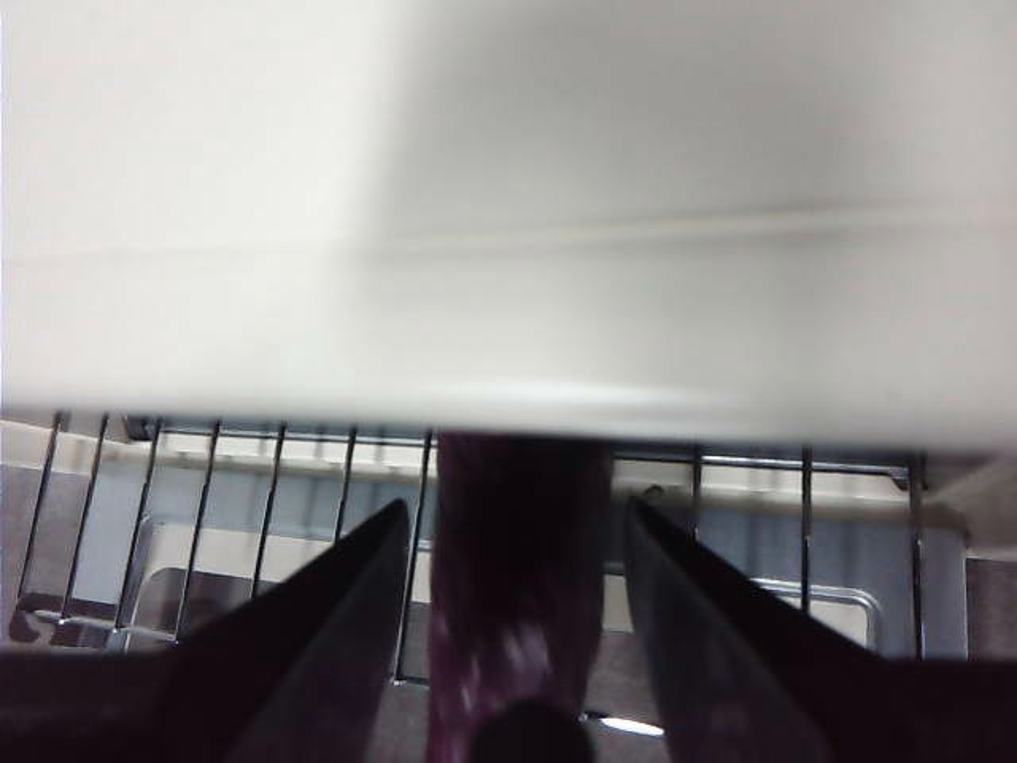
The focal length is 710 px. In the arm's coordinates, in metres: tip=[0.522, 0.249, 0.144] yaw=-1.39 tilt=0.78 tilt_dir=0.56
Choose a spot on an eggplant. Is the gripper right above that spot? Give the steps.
Eggplant: at (517, 604)
Going straight down, the gripper lands at: (520, 517)
Offset right in the picture ≈ 0.000 m
Offset up in the picture ≈ -0.015 m
Picture right, in the arm's axes = (cos(yaw), sin(yaw)) = (cos(-1.39), sin(-1.39)) = (0.180, -0.984)
Picture up, in the arm's axes = (-sin(yaw), cos(yaw)) = (0.984, 0.180)
Move = offset right × picture right + offset up × picture up = 0.000 × (0.180, -0.984) + (-0.015) × (0.984, 0.180) = (-0.015, -0.003) m
Target = tip + move = (0.522, 0.249) + (-0.015, -0.003) = (0.507, 0.246) m
Distance to move = √((-0.015)² + (-0.003)²) = 0.015 m
Lined up (within 0.02 m)? 0.015 < 0.02, so yes
